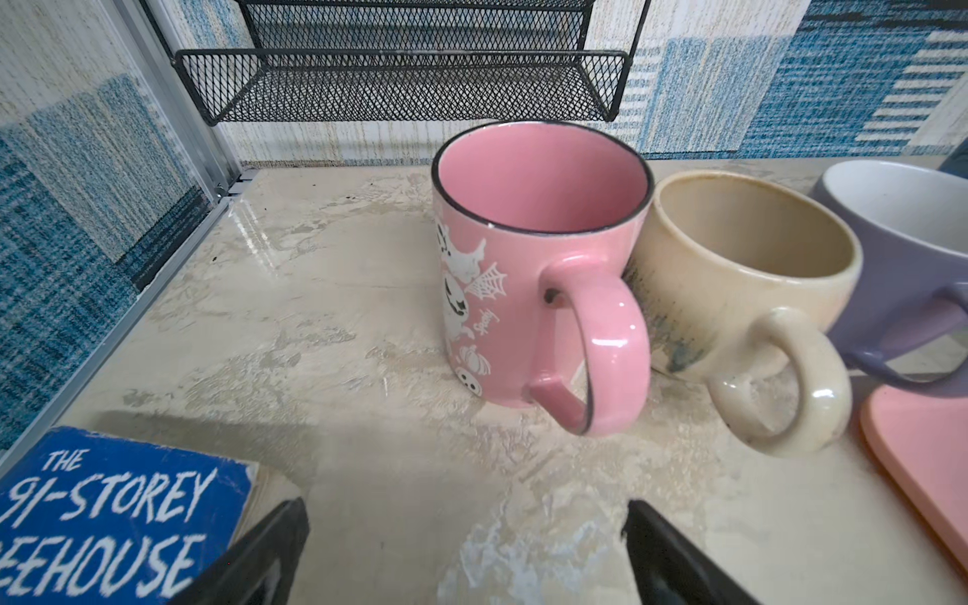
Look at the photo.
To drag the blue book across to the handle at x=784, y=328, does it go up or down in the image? up
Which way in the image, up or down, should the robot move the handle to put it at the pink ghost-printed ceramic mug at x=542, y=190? up
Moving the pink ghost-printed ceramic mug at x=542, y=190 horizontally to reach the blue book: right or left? left
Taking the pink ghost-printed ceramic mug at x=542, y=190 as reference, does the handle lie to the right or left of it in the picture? right
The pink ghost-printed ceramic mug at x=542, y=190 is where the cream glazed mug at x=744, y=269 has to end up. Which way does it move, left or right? left
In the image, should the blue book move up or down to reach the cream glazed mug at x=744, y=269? up
